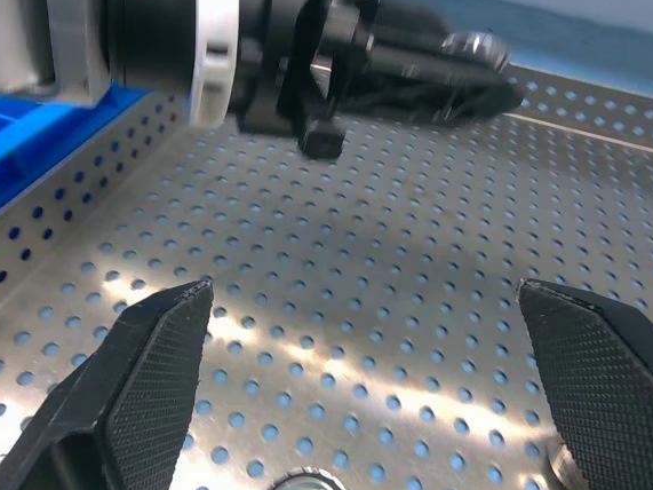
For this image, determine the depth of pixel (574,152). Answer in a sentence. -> In this image, the depth of pixel (574,152) is roughly 41.5cm.
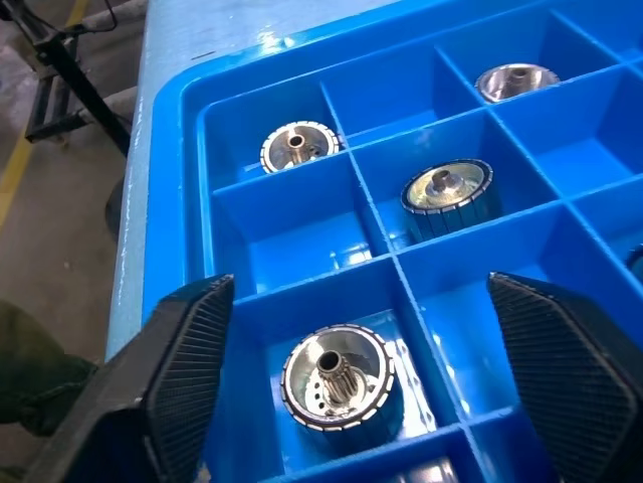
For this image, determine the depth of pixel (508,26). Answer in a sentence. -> In this image, the depth of pixel (508,26) is roughly 18.1cm.
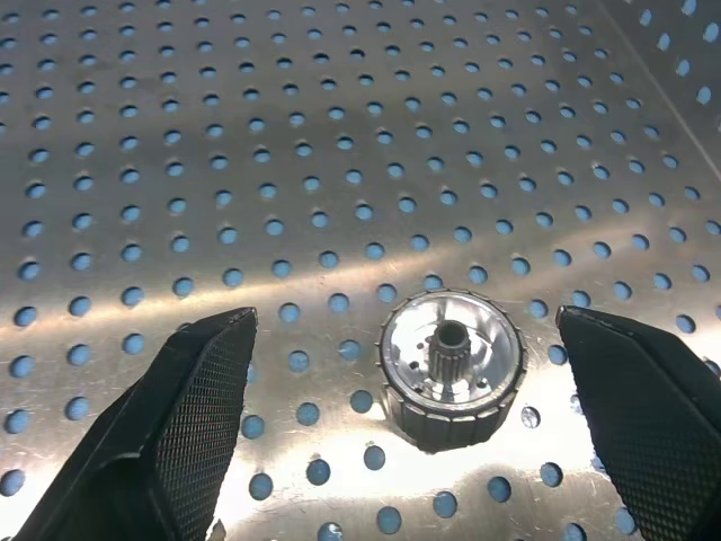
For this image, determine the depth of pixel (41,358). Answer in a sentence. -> In this image, the depth of pixel (41,358) is roughly 17.4cm.
